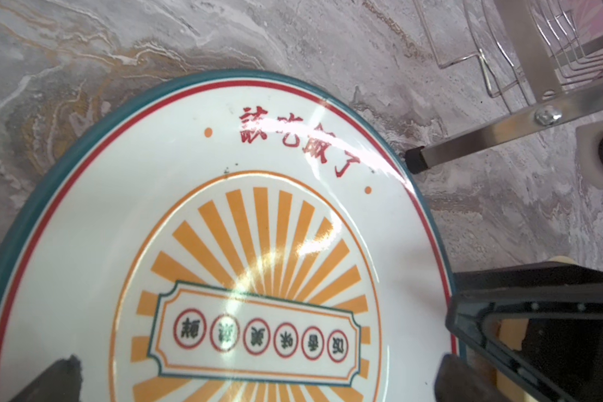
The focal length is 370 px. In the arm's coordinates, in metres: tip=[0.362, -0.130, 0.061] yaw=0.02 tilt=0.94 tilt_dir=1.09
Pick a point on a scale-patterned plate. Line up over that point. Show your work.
Scale-patterned plate: pixel (220, 255)
Where the gripper would land: (184, 355)
Error right in the picture ≈ 0.013 m
Error up in the picture ≈ 0.034 m
Picture right, in the arm's axes = (cos(yaw), sin(yaw)) = (cos(0.02), sin(0.02)) = (1.000, 0.020)
Picture up, in the arm's axes = (-sin(yaw), cos(yaw)) = (-0.020, 1.000)
Move = error right · picture right + error up · picture up = 0.013 · (1.000, 0.020) + 0.034 · (-0.020, 1.000) = (0.012, 0.034) m
New position = tip + move = (0.362, -0.130) + (0.012, 0.034) = (0.374, -0.096) m
Length of the move = √(0.012² + 0.034²) = 0.036 m
Lined up before moving (within 0.02 m)? 0.036 ≥ 0.02, so no
